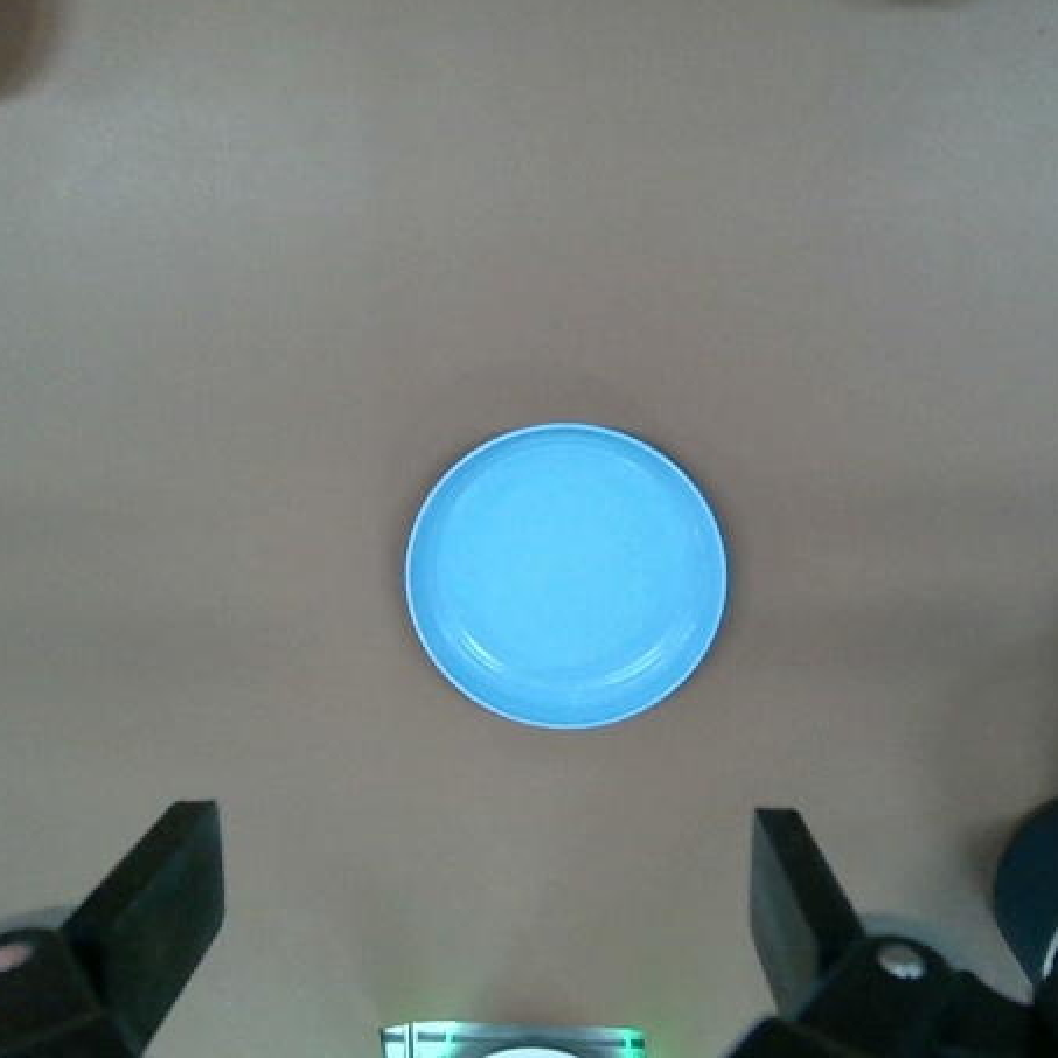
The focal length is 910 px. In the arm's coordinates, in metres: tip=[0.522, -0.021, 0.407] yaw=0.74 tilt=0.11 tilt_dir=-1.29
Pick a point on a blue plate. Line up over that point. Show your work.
Blue plate: at (566, 575)
Spot straight below the gripper: (562, 456)
Gap right in the image ~ 0.001 m
Gap up in the image ~ -0.079 m
Image right, in the arm's axes = (cos(yaw), sin(yaw)) = (cos(0.74), sin(0.74)) = (0.738, 0.674)
Image up, in the arm's axes = (-sin(yaw), cos(yaw)) = (-0.674, 0.738)
Move = gap right * image right + gap up * image up = 0.001 * (0.738, 0.674) + (-0.079) * (-0.674, 0.738) = (0.054, -0.058) m
Goal = tip + move = (0.522, -0.021) + (0.054, -0.058) = (0.576, -0.079) m
Distance to move = sqrt(0.054**2 + (-0.058)**2) = 0.079 m
Lined up before the move (within 0.02 m)? 0.079 >= 0.02, so no
